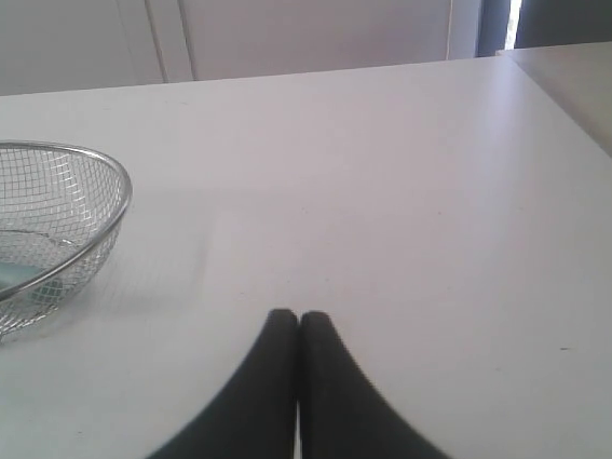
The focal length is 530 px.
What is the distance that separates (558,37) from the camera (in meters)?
0.90

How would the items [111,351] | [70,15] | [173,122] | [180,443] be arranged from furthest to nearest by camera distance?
[70,15] > [173,122] > [111,351] > [180,443]

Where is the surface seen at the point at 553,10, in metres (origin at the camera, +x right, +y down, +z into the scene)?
(0.408, -0.362, 0.880)

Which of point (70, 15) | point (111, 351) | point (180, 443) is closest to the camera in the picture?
point (180, 443)

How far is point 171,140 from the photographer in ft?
1.83

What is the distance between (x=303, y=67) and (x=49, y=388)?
0.80m

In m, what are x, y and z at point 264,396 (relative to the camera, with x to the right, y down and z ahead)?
(-0.006, 0.025, 0.081)

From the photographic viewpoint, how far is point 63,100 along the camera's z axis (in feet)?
2.23

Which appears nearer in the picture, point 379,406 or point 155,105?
point 379,406

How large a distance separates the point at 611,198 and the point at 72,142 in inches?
20.47

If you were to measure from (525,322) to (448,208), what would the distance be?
0.394ft

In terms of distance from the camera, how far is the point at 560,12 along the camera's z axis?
2.873 feet

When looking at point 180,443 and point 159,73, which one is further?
point 159,73

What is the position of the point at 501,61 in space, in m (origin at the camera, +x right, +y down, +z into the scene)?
(0.232, -0.200, 0.634)

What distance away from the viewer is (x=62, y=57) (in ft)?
3.17

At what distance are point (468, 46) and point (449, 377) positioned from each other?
2.754 feet

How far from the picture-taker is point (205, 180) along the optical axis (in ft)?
1.60

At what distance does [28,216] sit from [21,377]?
7.17 inches

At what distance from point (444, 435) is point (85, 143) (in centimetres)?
47.5

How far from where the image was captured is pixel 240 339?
1.084 ft

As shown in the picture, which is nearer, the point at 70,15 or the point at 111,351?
the point at 111,351

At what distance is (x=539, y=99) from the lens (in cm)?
54.3

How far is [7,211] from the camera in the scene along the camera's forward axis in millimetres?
466
